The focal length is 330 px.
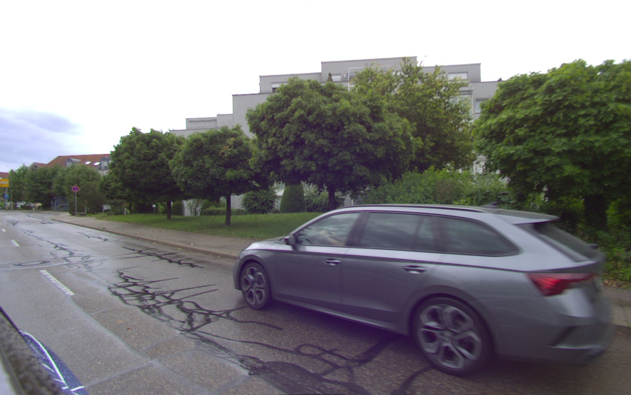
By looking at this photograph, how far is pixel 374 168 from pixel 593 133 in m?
5.91

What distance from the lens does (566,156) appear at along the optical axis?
5.74 m

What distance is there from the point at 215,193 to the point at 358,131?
9.02 meters

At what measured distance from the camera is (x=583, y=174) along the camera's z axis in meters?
5.54

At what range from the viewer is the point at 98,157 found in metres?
78.2

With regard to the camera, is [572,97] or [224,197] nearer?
[572,97]

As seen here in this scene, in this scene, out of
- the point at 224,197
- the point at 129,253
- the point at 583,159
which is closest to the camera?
the point at 583,159

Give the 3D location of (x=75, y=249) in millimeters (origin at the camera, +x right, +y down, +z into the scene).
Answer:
(-7959, 1735, 11105)

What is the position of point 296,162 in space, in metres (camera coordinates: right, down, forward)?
(-0.42, -0.97, 9.72)

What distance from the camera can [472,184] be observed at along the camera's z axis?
8.33 meters

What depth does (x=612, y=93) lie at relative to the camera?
5.39m

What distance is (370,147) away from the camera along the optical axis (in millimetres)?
9165

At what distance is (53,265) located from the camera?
8191mm

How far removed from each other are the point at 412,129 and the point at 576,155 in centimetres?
527

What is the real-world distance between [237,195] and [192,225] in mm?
4284

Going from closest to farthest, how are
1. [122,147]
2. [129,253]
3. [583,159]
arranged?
[583,159] → [129,253] → [122,147]

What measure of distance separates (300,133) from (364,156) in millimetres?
1951

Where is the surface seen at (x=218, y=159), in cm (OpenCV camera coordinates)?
(-401, -155, 1419)

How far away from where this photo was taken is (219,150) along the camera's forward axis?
14.1 m

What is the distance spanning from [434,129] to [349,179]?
15.6 feet

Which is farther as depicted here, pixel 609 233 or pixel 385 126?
pixel 385 126

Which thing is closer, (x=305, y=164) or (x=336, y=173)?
(x=305, y=164)

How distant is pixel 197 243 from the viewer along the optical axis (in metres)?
12.1
